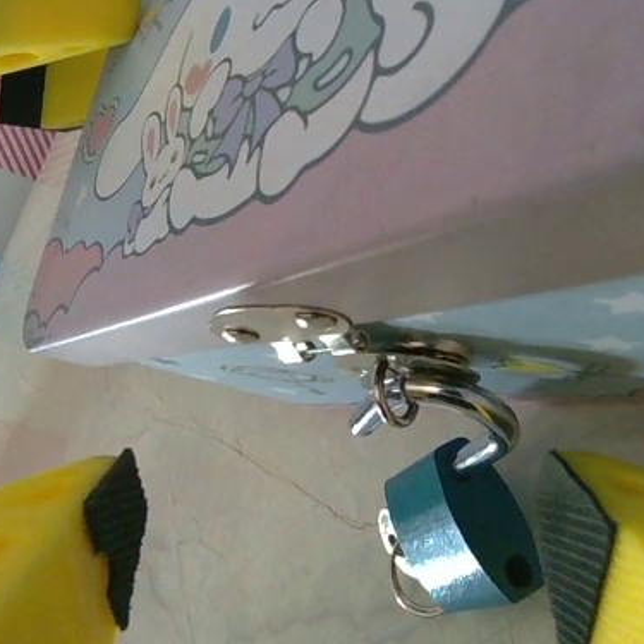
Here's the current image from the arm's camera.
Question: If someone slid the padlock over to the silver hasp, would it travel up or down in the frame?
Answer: up

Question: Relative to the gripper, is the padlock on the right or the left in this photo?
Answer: right

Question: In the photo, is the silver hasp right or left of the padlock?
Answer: left

